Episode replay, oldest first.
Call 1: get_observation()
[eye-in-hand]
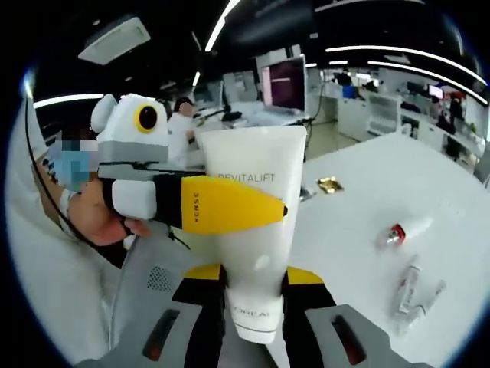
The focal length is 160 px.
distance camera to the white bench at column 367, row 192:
0.354 m
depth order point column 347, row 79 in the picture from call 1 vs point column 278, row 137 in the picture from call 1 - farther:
point column 347, row 79 in the picture from call 1
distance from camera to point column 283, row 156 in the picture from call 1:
0.075 m
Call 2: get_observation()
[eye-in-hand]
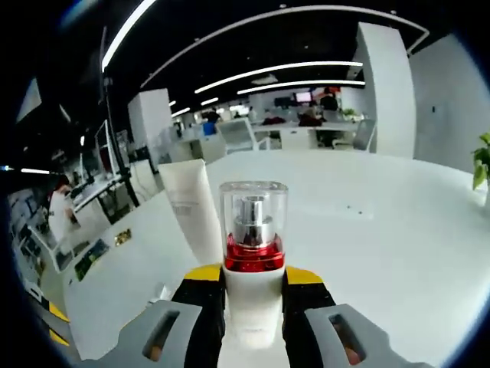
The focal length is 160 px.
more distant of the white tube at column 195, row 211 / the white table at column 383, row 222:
the white table
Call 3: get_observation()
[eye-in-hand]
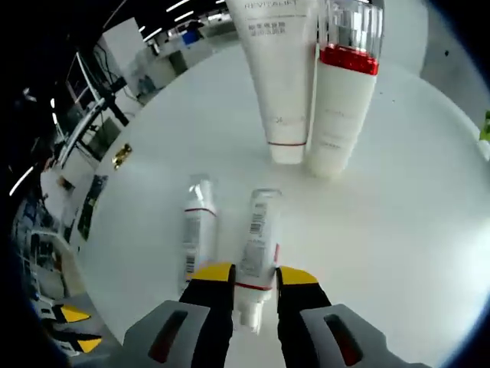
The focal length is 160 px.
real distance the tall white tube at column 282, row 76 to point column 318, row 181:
0.111 m
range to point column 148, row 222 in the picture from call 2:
0.403 m
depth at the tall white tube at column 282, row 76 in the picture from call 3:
0.088 m
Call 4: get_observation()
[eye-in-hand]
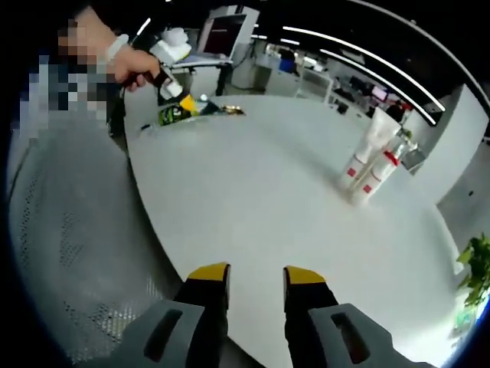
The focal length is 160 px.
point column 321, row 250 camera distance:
0.204 m
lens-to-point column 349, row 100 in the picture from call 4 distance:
2.238 m
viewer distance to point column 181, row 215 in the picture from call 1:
0.068 m
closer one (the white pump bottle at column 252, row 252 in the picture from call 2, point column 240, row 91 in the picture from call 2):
the white pump bottle at column 252, row 252 in the picture from call 2
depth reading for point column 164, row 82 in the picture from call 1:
3.252 m
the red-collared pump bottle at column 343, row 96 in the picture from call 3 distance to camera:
0.077 m
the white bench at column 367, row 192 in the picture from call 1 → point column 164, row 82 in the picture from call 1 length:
5.103 m
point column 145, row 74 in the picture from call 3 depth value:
2.181 m
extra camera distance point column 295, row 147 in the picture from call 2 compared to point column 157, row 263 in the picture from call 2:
1.908 m
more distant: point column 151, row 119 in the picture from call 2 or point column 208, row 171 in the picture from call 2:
point column 151, row 119 in the picture from call 2
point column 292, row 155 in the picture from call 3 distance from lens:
0.161 m
